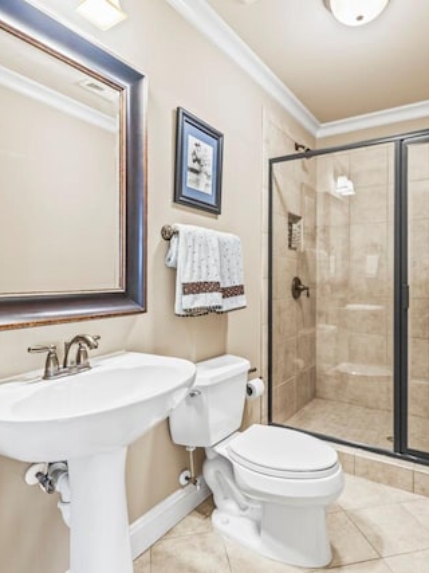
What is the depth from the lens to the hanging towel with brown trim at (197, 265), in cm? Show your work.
Edge pixels: (191, 225), (196, 315)
Physical size across the view ≈ 39.1 cm
Apparent size = √((196 - 191)² + (315 - 225)²) = 90 px
Focal length ≈ 380 px
Depth = focal length · physical size / apparent size = 380 · 39.1 / 90 = 165.1 cm
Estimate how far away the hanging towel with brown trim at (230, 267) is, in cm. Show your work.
Edge pixels: (231, 233), (232, 311)
Physical size across the view ≈ 38.3 cm
Apparent size = √((232 - 231)² + (311 - 233)²) = 78 px
Depth = focal length · physical size / apparent size = 380 · 38.3 / 78 = 186.6 cm
